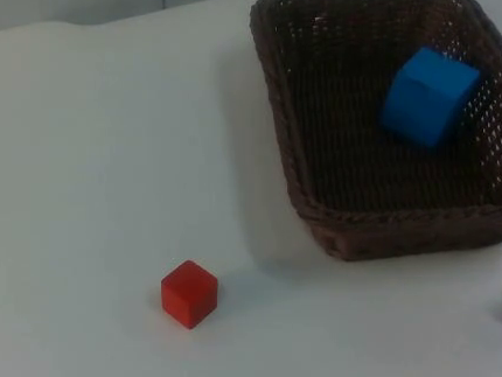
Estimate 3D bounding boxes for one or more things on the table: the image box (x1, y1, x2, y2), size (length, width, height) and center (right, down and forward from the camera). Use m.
- red cube: [161, 260, 218, 329], [0.033, 0.032, 0.030], [-0.042, 0.076, 0.478] m

